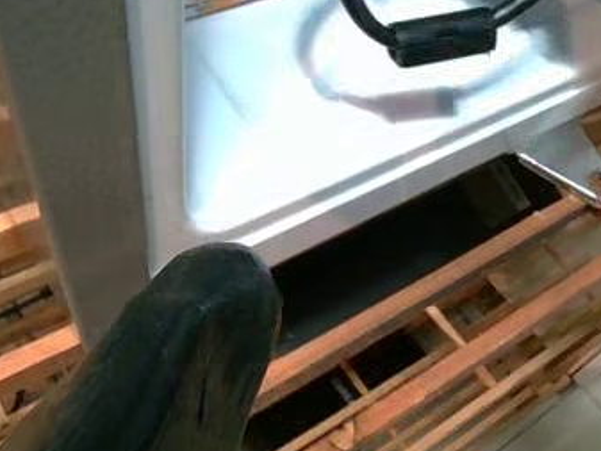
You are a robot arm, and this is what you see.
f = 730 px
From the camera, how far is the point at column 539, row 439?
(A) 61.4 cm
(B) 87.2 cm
(B) 87.2 cm
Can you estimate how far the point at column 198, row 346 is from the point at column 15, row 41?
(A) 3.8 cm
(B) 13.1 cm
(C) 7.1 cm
(C) 7.1 cm
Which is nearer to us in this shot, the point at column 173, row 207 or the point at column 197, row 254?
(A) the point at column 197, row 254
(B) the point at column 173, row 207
(A) the point at column 197, row 254
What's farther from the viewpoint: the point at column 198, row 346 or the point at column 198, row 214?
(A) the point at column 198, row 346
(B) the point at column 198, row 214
(B) the point at column 198, row 214
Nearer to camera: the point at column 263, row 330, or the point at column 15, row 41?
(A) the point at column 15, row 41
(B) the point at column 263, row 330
(B) the point at column 263, row 330
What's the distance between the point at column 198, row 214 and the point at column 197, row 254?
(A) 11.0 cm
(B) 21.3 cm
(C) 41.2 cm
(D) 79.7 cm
(A) 11.0 cm
